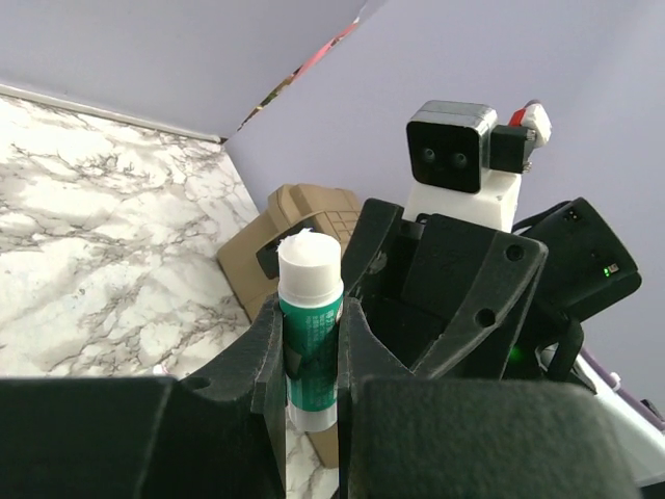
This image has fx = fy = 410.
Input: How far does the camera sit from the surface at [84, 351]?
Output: roughly 44.5 centimeters
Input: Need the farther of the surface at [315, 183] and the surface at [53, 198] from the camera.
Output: the surface at [315, 183]
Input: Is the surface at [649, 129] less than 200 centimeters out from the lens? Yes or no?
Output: yes
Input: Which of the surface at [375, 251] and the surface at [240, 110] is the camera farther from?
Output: the surface at [240, 110]
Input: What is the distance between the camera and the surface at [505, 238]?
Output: roughly 18.5 centimeters
